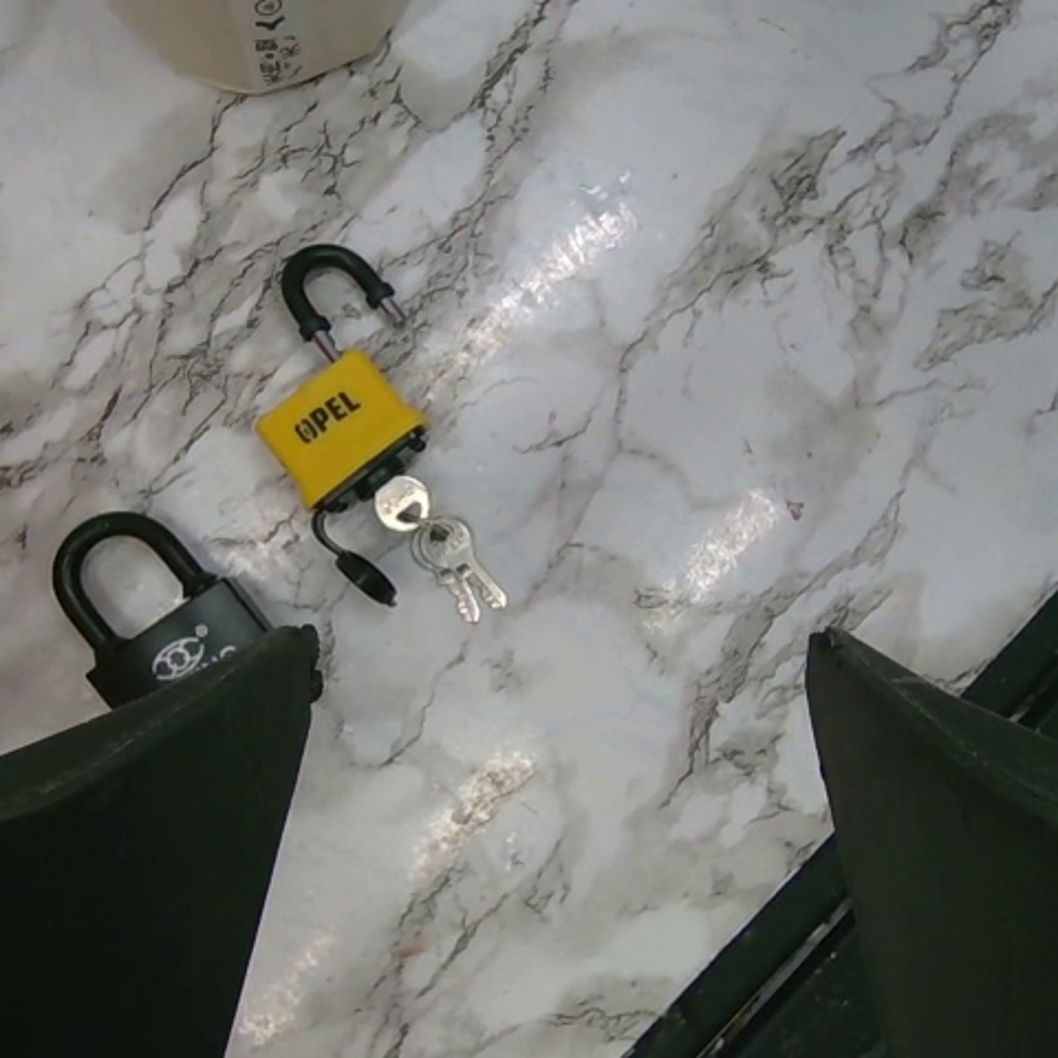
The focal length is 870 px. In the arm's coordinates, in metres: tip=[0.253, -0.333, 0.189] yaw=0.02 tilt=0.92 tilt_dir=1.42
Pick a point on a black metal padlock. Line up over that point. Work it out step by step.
Black metal padlock: at (217, 622)
Spot straight below the gripper: (476, 605)
Offset right in the image ~ -0.084 m
Offset up in the image ~ -0.004 m
Image right, in the arm's axes = (cos(yaw), sin(yaw)) = (cos(0.02), sin(0.02)) = (1.000, 0.020)
Image up, in the arm's axes = (-sin(yaw), cos(yaw)) = (-0.020, 1.000)
Move = offset right * image right + offset up * image up = -0.084 * (1.000, 0.020) + (-0.004) * (-0.020, 1.000) = (-0.084, -0.006) m
Target = tip + move = (0.253, -0.333) + (-0.084, -0.006) = (0.169, -0.339) m
Distance to move = sqrt((-0.084)**2 + (-0.006)**2) = 0.084 m
Already lined up (within 0.02 m)? 0.084 >= 0.02, so no
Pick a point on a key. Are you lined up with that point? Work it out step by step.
Key: at (402, 501)
Spot straight below the gripper: (476, 605)
Offset right in the image ~ -0.026 m
Offset up in the image ~ 0.036 m
Image right, in the arm's axes = (cos(yaw), sin(yaw)) = (cos(0.02), sin(0.02)) = (1.000, 0.020)
Image up, in the arm's axes = (-sin(yaw), cos(yaw)) = (-0.020, 1.000)
Move = offset right * image right + offset up * image up = -0.026 * (1.000, 0.020) + 0.036 * (-0.020, 1.000) = (-0.027, 0.035) m
Target = tip + move = (0.253, -0.333) + (-0.027, 0.035) = (0.226, -0.298) m
Distance to move = sqrt((-0.027)**2 + 0.035**2) = 0.044 m
Lined up (within 0.02 m)? 0.044 >= 0.02, so no
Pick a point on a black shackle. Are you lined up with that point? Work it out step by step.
Black shackle: at (109, 527)
Spot straight below the gripper: (476, 605)
Offset right in the image ~ -0.120 m
Offset up in the image ~ 0.026 m
Image right, in the arm's axes = (cos(yaw), sin(yaw)) = (cos(0.02), sin(0.02)) = (1.000, 0.020)
Image up, in the arm's axes = (-sin(yaw), cos(yaw)) = (-0.020, 1.000)
Move = offset right * image right + offset up * image up = -0.120 * (1.000, 0.020) + 0.026 * (-0.020, 1.000) = (-0.121, 0.024) m
Target = tip + move = (0.253, -0.333) + (-0.121, 0.024) = (0.132, -0.309) m
Distance to move = sqrt((-0.121)**2 + 0.024**2) = 0.123 m
Lined up (within 0.02 m)? 0.123 >= 0.02, so no
